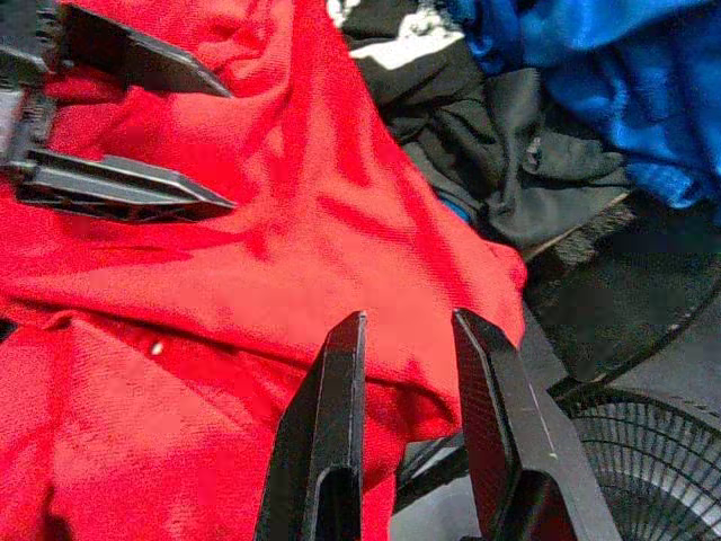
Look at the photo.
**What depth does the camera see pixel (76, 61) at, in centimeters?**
18.5cm

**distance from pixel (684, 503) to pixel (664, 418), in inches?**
2.5in

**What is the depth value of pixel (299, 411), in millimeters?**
77mm

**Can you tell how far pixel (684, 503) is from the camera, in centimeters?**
35.4cm

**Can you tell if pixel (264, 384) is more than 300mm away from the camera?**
No

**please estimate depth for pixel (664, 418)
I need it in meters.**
0.367m

